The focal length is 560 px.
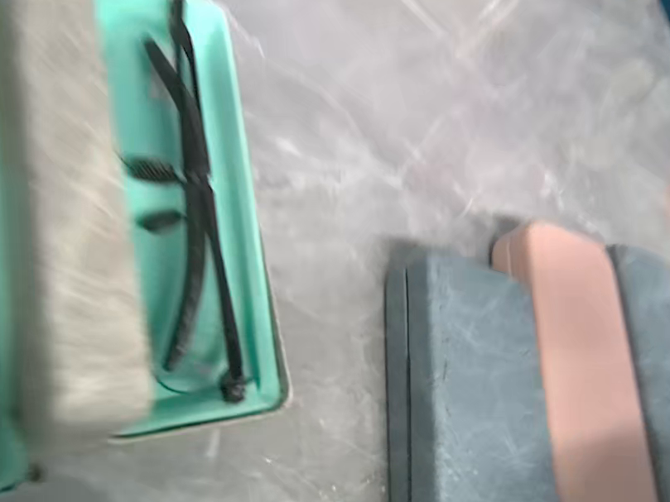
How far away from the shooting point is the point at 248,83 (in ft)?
0.858

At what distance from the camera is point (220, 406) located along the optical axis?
7.37 inches

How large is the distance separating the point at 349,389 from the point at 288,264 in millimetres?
56

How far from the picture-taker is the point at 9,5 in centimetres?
13.0

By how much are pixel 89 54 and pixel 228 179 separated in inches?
3.58

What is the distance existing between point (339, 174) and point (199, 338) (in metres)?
0.108

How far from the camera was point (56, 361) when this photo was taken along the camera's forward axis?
0.349 ft

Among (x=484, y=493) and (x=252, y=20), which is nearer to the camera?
(x=484, y=493)

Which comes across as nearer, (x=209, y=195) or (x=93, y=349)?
(x=93, y=349)

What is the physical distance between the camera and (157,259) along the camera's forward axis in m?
0.204

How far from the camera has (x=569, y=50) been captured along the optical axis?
0.440 m

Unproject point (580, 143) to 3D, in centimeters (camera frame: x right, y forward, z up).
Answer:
(18.1, 39.7, 7.4)

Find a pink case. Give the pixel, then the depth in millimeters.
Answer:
[585,403], 254 millimeters

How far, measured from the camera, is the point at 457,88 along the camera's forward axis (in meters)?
0.341

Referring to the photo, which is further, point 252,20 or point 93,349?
point 252,20

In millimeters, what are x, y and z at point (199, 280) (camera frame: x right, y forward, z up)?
(-46, 195, -10)

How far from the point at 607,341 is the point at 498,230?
0.081 m

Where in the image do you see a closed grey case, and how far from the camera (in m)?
(465, 498), 0.199 m

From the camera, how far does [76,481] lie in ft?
0.565
